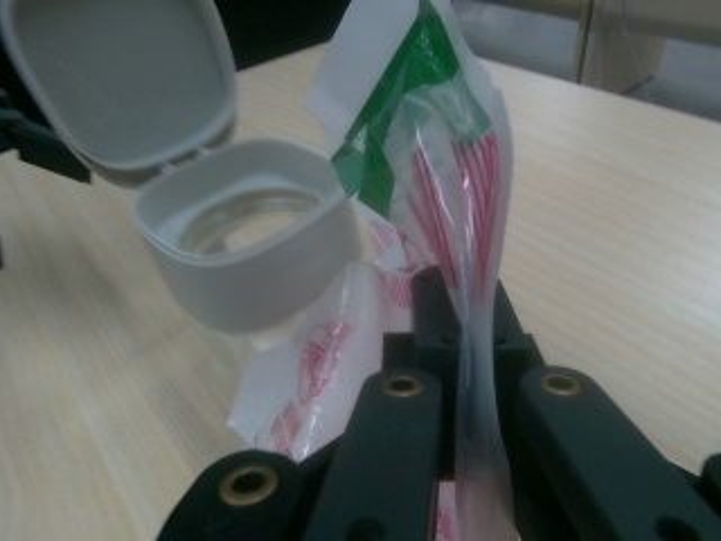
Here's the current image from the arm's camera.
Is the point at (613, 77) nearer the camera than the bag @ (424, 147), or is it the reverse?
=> bag @ (424, 147)
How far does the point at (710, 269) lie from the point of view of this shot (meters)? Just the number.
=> 0.263
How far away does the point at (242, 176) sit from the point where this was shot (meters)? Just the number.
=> 0.225
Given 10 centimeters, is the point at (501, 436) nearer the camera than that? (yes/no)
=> Yes.
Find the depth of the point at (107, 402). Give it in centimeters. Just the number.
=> 25.7
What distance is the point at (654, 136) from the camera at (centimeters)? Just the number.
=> 37.6
